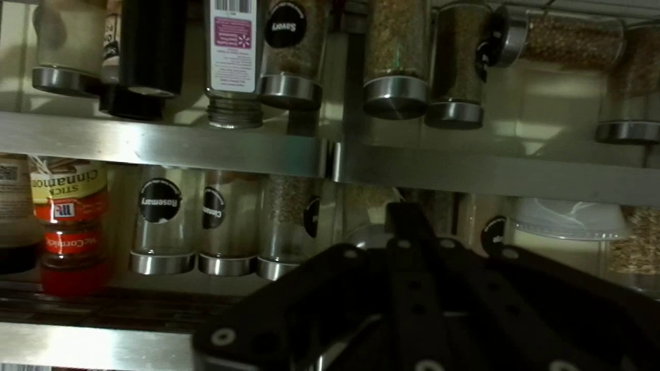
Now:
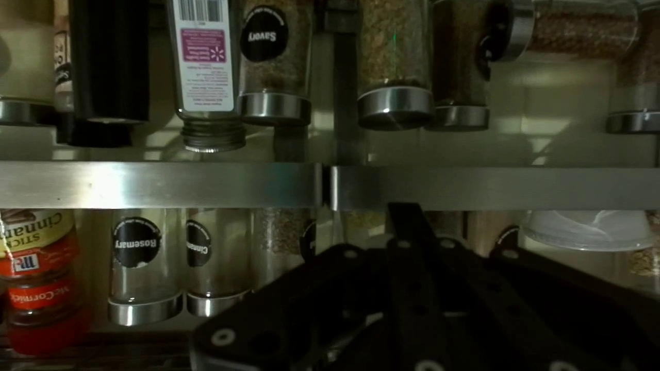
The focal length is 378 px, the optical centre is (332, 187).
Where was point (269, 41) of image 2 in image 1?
[290, 31]
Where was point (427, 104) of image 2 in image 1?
[424, 94]
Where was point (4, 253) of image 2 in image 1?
[46, 199]
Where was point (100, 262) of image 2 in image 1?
[123, 222]
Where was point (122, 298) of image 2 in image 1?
[143, 250]
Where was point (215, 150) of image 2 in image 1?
[235, 127]
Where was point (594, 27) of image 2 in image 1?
[583, 40]
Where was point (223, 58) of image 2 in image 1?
[248, 45]
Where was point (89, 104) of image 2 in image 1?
[131, 74]
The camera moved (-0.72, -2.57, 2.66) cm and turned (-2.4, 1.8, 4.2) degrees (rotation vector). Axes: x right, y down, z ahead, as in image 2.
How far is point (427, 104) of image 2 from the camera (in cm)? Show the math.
Match in image 1: (424, 94)
Lens distortion: small
Corrected for the turn = (424, 94) rotated by (2.4, -1.8, -4.2) degrees = (405, 72)
Shift in y = 72 - 104 = -32 px
Pixels from centre = 72 - 187 = -115 px
Depth = (focal length * move down - pixels from centre * move ahead) / shift = (378 * (-2.57) - (-115) * 2.66) / (-32) = (-971.46 - (-305.9)) / (-32) = -665.56 / (-32) = 20.8 cm
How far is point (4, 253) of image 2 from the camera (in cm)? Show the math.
Match in image 1: (46, 199)
Lens distortion: small
Corrected for the turn = (46, 199) rotated by (2.4, -1.8, -4.2) degrees = (28, 205)
Shift in y = 205 - 253 = -48 px
Pixels from centre = 205 - 187 = 18 px
Depth = (focal length * move down - pixels from centre * move ahead) / shift = (378 * (-2.57) - 18 * 2.66) / (-48) = (-971.46 - 47.88) / (-48) = -1019.34 / (-48) = 21.2 cm
